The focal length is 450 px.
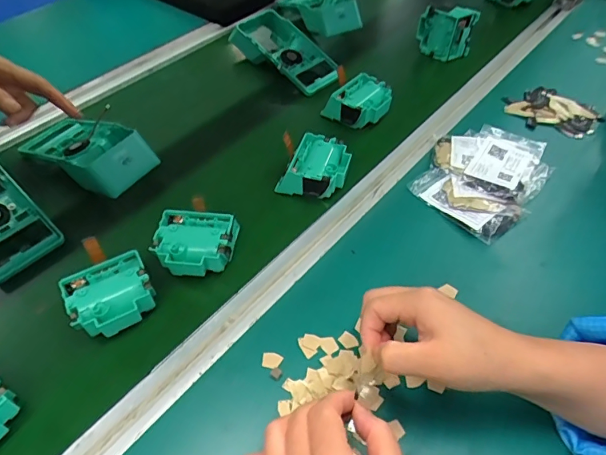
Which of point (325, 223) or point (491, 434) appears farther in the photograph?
point (325, 223)

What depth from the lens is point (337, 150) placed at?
1.776ft

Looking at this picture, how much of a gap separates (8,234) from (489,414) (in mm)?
510

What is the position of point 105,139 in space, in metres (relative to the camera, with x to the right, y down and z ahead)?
(-0.250, -0.111, 0.573)

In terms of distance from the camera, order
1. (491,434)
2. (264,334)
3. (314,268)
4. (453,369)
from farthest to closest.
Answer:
(314,268), (264,334), (491,434), (453,369)

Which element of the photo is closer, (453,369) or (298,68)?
(453,369)

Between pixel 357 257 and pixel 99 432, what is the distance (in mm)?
288

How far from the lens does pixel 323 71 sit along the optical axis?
70.5 cm

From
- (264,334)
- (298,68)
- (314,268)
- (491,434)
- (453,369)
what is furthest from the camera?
(298,68)

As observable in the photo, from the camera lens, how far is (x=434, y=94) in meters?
0.85

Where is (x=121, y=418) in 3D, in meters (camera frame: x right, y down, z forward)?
(-0.151, 0.159, 0.376)

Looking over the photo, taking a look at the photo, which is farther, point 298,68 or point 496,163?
point 298,68

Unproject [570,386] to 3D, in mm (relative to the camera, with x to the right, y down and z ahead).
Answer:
(192, 114, 325)

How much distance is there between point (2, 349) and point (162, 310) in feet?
0.50

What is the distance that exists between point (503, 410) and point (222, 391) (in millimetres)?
239

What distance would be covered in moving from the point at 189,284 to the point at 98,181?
161mm

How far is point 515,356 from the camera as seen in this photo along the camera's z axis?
321mm

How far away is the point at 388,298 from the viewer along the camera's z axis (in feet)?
1.18

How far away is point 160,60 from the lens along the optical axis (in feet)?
2.39

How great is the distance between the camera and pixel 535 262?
47.9cm

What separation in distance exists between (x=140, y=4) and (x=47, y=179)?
0.51 meters

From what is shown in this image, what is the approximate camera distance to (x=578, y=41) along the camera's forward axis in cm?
83.5

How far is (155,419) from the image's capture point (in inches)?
14.78
